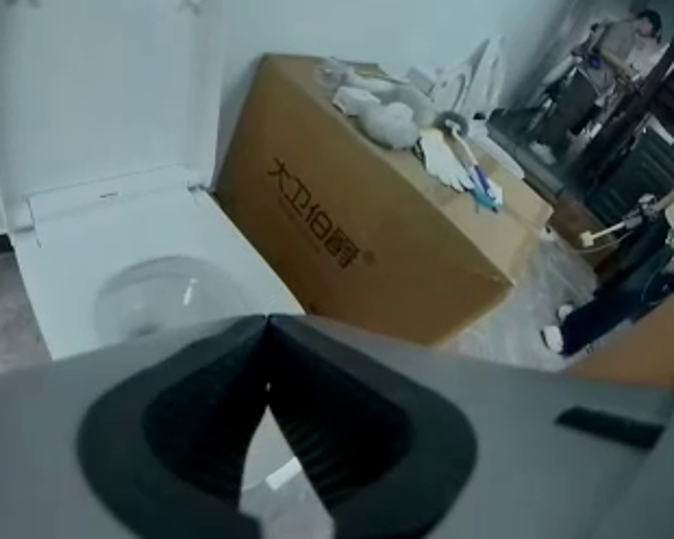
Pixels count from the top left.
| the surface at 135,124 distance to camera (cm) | 44 |
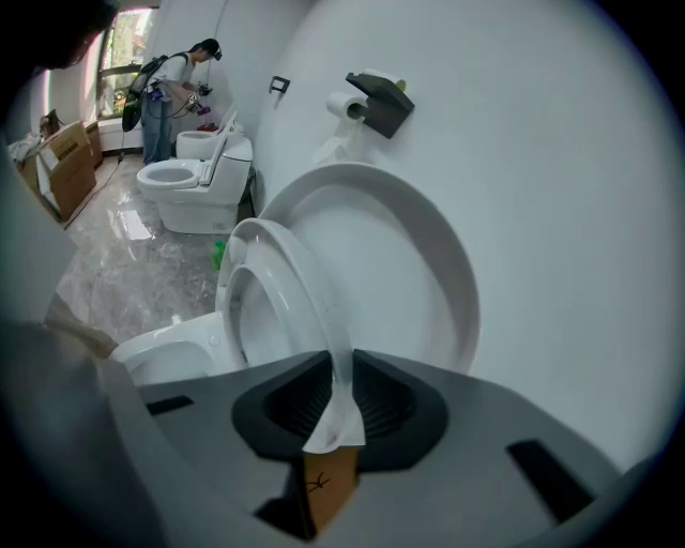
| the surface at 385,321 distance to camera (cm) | 16 |
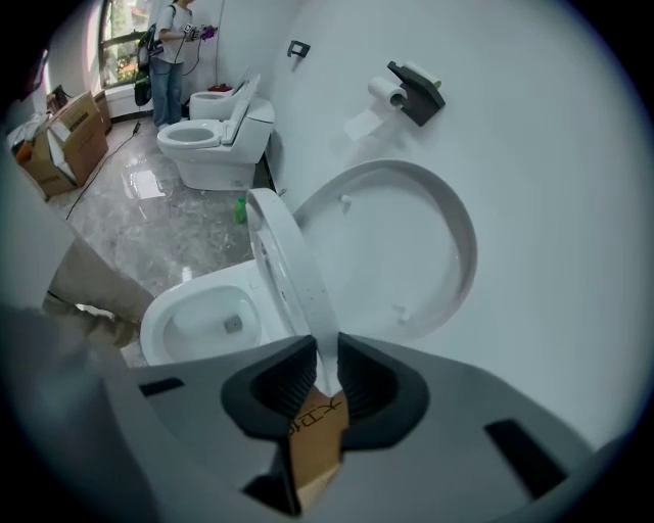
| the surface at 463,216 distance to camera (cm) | 16 |
